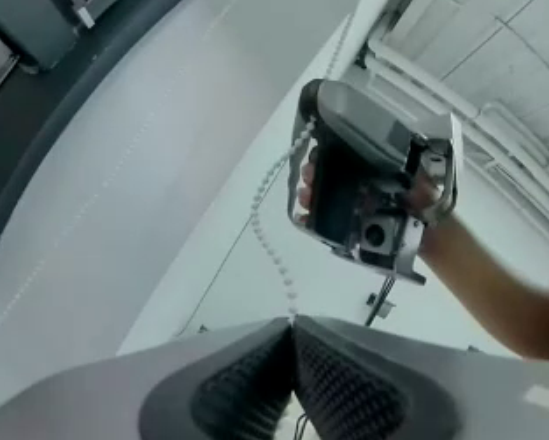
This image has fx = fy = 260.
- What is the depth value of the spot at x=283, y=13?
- 323 millimetres
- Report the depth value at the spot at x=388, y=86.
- 1895 millimetres
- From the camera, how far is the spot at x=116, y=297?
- 283 millimetres
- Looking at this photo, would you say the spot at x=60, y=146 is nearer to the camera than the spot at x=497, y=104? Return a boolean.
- True
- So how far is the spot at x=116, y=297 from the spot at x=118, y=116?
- 221 millimetres
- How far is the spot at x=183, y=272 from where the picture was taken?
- 389 millimetres
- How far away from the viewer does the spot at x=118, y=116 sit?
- 298 millimetres
